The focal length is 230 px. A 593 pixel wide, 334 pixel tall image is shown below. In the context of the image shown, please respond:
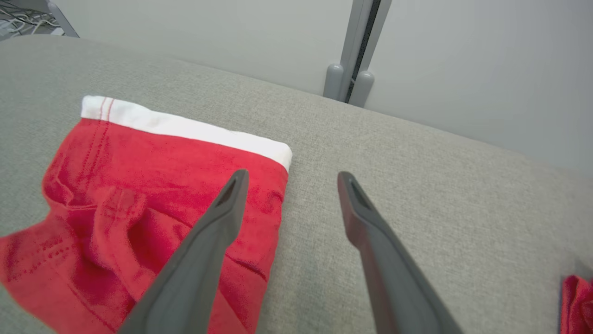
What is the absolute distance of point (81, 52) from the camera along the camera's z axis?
0.325m

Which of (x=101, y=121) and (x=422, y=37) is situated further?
(x=422, y=37)

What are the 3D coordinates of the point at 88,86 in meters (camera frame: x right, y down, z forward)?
(-0.258, -0.095, 0.273)

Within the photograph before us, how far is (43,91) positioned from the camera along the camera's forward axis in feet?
0.874

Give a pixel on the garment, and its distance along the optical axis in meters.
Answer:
[115,185], 0.148 meters

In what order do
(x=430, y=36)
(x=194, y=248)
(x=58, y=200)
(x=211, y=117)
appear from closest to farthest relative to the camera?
(x=194, y=248) < (x=58, y=200) < (x=211, y=117) < (x=430, y=36)

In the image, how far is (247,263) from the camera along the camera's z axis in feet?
0.442

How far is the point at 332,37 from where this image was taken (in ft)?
1.550

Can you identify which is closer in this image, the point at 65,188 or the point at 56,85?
the point at 65,188

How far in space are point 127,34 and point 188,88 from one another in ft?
2.117

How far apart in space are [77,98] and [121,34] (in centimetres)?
62.8

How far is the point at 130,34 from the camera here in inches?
26.89

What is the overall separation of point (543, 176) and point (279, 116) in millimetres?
301

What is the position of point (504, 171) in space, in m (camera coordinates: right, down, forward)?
(0.223, 0.009, 0.234)

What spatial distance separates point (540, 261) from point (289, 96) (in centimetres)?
29.2

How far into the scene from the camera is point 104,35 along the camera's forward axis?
73.5 centimetres

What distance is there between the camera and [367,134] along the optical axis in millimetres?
252

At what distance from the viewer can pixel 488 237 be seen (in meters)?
0.186
